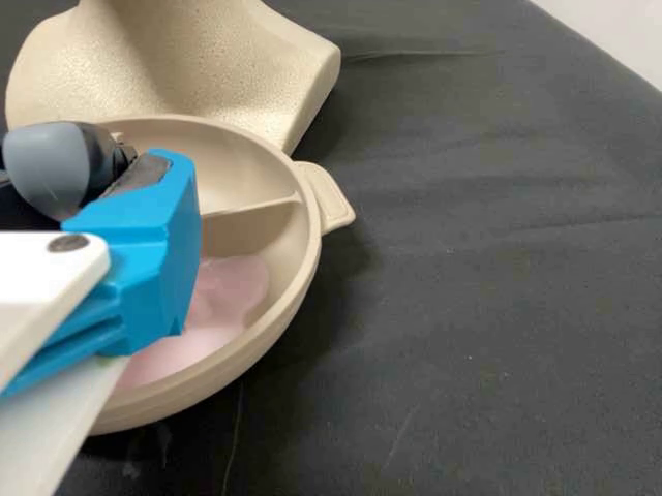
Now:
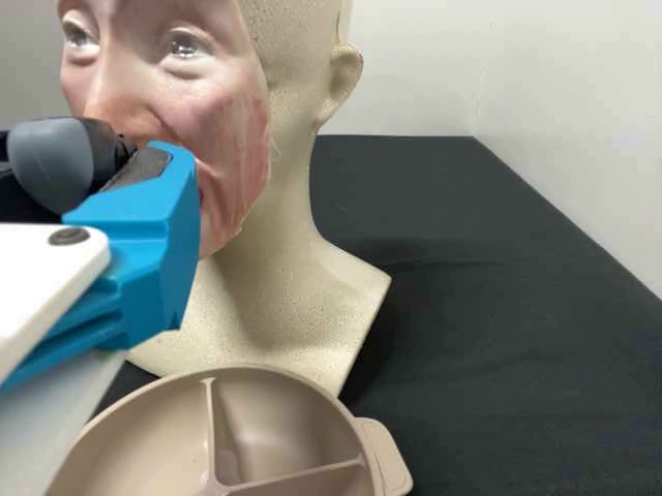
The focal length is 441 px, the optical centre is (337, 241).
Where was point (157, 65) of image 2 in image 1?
out of view
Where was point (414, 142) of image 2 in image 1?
out of view
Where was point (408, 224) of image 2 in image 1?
[368, 17]
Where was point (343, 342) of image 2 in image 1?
[281, 103]
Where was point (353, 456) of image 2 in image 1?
[289, 193]
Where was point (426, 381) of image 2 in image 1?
[379, 158]
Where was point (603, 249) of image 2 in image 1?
[584, 36]
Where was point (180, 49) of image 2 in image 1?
out of view
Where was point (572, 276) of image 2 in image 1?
[548, 60]
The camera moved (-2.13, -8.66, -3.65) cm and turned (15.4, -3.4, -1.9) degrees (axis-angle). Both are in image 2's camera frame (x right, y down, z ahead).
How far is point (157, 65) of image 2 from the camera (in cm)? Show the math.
Match in image 1: out of view, so can't triangulate
Estimated depth ~ 21.0 cm
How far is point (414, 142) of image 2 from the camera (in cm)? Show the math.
Match in image 1: out of view, so can't triangulate
Estimated depth ~ 87.5 cm
